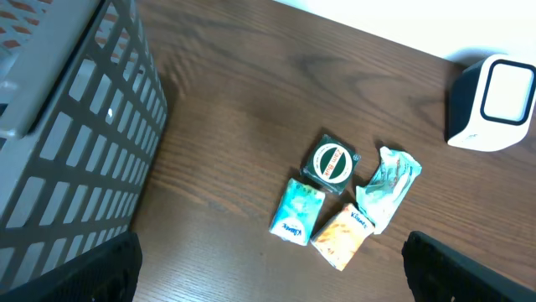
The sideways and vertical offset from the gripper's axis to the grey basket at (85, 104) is 11.1 cm to the left and 2.6 cm up.
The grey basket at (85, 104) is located 14.3 cm from the end effector's fingertips.
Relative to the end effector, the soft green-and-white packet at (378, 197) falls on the right.
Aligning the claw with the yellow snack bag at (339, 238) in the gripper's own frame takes 9.0 cm to the right and 18.4 cm down.
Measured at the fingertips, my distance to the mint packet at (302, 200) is 26.8 cm.
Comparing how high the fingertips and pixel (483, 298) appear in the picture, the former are higher.
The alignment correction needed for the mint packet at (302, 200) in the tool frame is 4.3 cm to the right and 14.3 cm down.
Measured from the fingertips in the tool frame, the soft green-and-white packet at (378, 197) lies 14.5 cm to the right, 14.3 cm down and 22.8 cm forward.
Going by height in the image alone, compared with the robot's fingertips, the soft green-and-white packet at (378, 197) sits higher.
